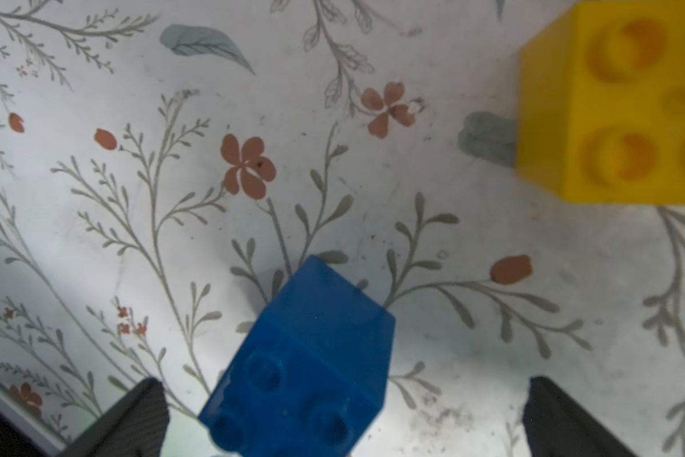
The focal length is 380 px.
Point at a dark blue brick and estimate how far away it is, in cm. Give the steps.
Position in the image: (304, 371)
Edges: (246, 338), (368, 429)
Apparent size = sqrt((368 - 246)^2 + (429 - 338)^2) = 152 px
Actual size ≈ 3.1 cm
Distance = focal length * actual size / apparent size = 380 * 3.1 / 152 = 7.8 cm
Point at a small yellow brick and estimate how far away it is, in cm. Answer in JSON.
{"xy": [659, 98], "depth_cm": 6.5}
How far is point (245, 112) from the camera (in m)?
0.117
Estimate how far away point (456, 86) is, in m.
0.104
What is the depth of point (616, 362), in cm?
10.4
